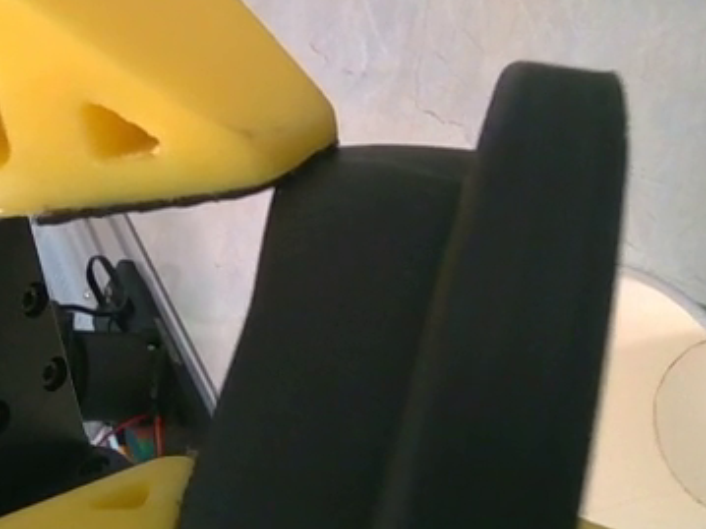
which is nearer, the spot at (659,347) or the spot at (508,467)
Answer: spot at (508,467)
In the actual world, the spot at (433,177) is how far from the spot at (659,347) (cm)? Just the number.
Answer: 26.4
I'd like the distance from the camera to the spot at (425,2). In cm, please. Just the number.
Answer: 40.1
is the spot at (115,293) nearer to camera compared to the spot at (433,177)
Reply YES or NO.
Answer: NO
